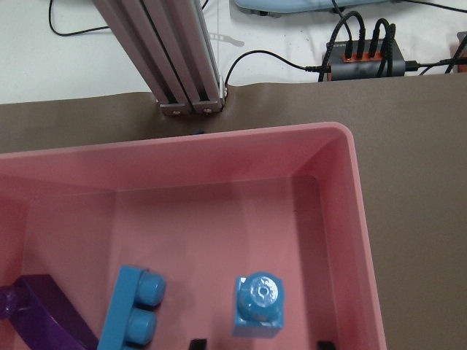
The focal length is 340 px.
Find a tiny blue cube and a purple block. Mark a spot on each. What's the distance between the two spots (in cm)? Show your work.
Tiny blue cube: at (260, 294), depth ≈ 19.8 cm
Purple block: at (36, 306), depth ≈ 29.0 cm
Offset in the image plane ≈ 19.1 cm
Depth offset = 29.0 - 19.8 = 9.2 cm
Distance = sqrt(offset in the image plane^2 + depth offset^2) = sqrt(19.1^2 + 9.2^2) = 21.2 cm
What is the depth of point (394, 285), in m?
0.298
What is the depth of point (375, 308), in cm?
20.9
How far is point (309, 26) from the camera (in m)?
0.509
